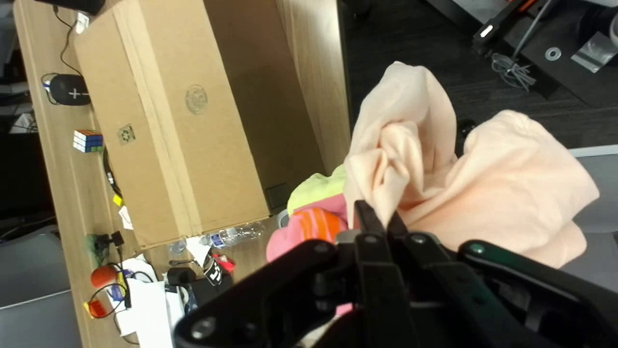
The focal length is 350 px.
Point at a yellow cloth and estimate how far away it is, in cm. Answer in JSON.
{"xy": [320, 186], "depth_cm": 45.9}
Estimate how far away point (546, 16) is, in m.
0.541
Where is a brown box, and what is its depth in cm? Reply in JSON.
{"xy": [198, 103], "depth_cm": 61.8}
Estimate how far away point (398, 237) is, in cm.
13.5
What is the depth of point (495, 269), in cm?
11.1
